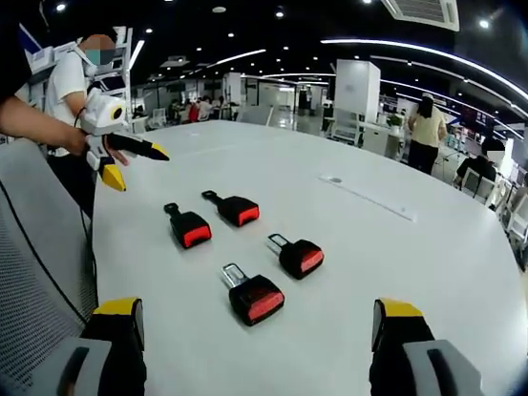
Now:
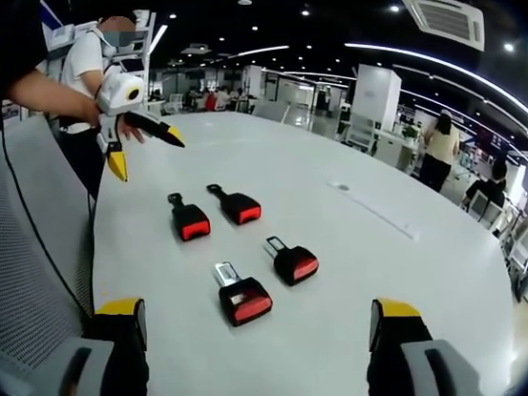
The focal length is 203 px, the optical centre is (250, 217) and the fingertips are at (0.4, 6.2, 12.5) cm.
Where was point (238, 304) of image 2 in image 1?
[250, 303]
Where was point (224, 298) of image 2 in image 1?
[235, 299]
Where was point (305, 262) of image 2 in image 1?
[310, 255]
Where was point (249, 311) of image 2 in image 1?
[262, 309]
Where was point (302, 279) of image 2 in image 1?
[309, 271]
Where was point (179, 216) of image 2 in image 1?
[178, 224]
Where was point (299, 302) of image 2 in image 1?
[309, 294]
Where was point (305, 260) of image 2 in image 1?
[309, 252]
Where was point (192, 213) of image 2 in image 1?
[191, 220]
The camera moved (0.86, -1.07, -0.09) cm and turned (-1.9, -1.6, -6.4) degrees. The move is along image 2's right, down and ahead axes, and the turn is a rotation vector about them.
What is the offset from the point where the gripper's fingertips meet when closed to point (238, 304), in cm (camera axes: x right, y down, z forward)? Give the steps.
Same point in image 1: (250, 303)
Lens distortion: small
With the camera's turn undone = (250, 303) rotated by (1.9, 1.6, 6.4) degrees = (247, 295)
Disparity in x = 247 - 238 = 9 px, too small to triangulate
Estimated depth ≈ 20.5 cm
Right of the camera ≈ -1.3 cm
Down from the camera ≈ 9.5 cm
Offset = (right, down, depth) - fingertips = (-1.3, 9.5, 20.5) - (0.4, 6.2, 12.5) = (-1.7, 3.3, 8.0) cm
Would closing now pinch that exact spot? no
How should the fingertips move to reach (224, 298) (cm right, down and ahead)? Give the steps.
Same point in image 1: (235, 299)
Lens distortion: small
With the camera's turn undone = (235, 299) rotated by (1.9, 1.6, 6.4) degrees = (232, 289)
Disparity in y = 289 - 298 = -9 px, too small to triangulate
Estimated depth ≈ 21.4 cm
Right of the camera ≈ -2.8 cm
Down from the camera ≈ 9.1 cm
Offset = (right, down, depth) - fingertips = (-2.8, 9.1, 21.4) - (0.4, 6.2, 12.5) = (-3.2, 2.9, 8.9) cm
Would closing now pinch that exact spot? no
